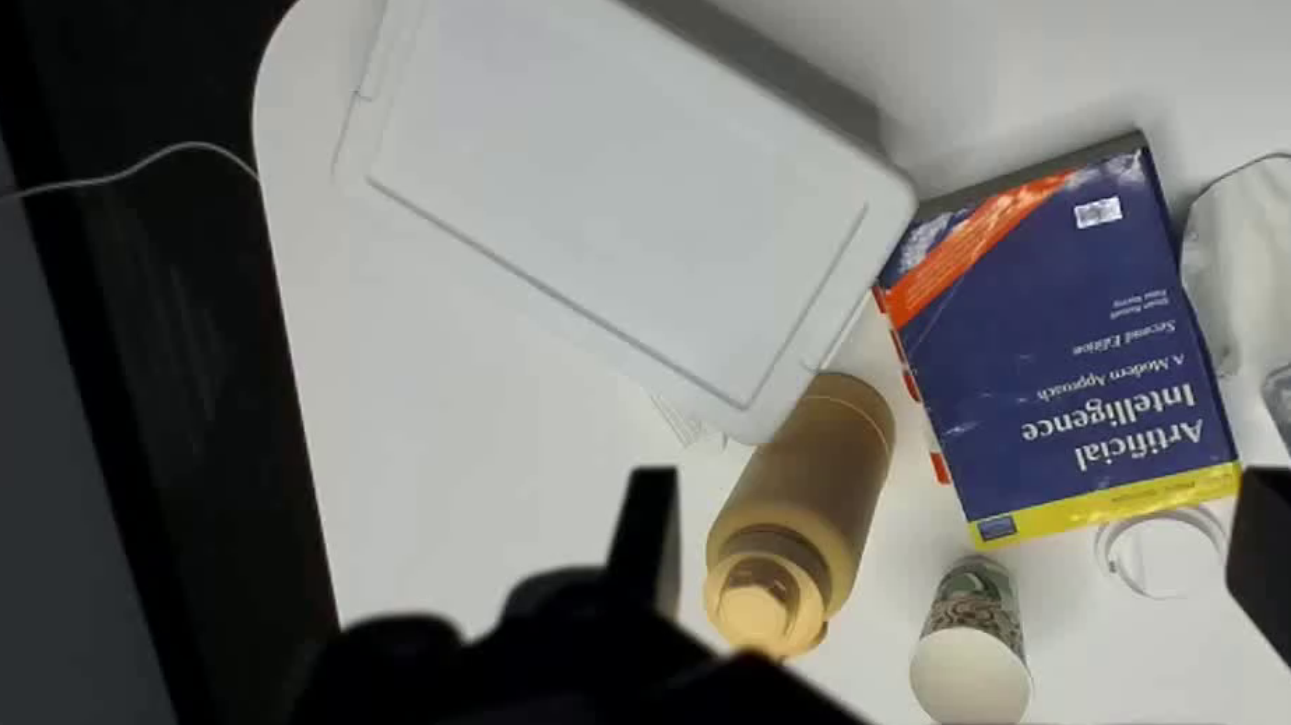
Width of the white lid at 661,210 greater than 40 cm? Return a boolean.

False

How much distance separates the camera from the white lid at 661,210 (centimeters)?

61.3 cm.

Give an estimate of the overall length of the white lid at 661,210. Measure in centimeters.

32.7 cm.

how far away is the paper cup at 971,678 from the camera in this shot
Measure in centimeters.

69.6 cm.

